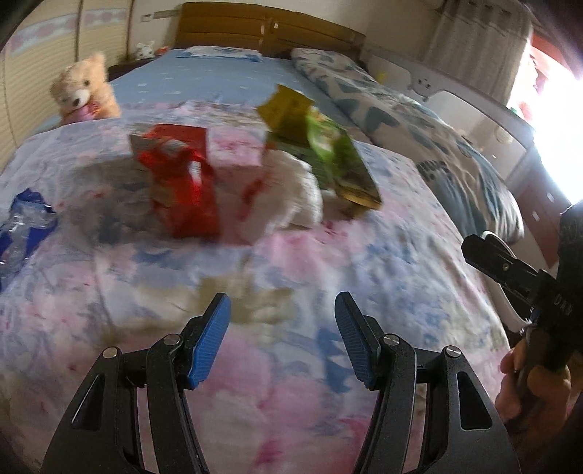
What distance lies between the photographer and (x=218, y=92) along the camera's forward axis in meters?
0.658

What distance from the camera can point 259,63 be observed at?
1236mm

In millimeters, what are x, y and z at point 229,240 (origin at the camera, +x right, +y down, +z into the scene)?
(-41, 1, 178)

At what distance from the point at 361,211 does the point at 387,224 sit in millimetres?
34

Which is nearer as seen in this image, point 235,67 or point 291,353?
point 291,353

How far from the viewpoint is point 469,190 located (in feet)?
1.390

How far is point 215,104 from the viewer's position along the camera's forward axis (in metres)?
0.514

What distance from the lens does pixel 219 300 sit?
10.7 cm

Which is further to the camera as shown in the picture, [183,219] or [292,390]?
[183,219]

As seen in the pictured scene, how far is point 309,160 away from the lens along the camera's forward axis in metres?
0.217

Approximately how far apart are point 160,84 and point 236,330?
989mm

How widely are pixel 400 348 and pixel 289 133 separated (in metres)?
0.202

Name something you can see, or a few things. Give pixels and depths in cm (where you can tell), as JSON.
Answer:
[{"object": "blue wrapper", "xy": [26, 222]}, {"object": "teddy bear", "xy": [84, 91]}, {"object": "green snack bag", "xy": [328, 153], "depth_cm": 19.4}, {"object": "floral bedspread", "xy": [292, 263], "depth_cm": 17.6}, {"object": "folded blue-patterned quilt", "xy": [419, 120], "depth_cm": 67.5}, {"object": "crumpled white paper", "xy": [295, 197], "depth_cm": 15.7}]

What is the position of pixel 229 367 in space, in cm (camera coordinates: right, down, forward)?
(-3.0, 7.6, 11.7)

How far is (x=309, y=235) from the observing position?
0.200 m

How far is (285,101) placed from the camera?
0.599ft

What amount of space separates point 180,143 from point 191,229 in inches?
2.63

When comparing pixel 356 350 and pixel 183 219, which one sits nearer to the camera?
pixel 356 350
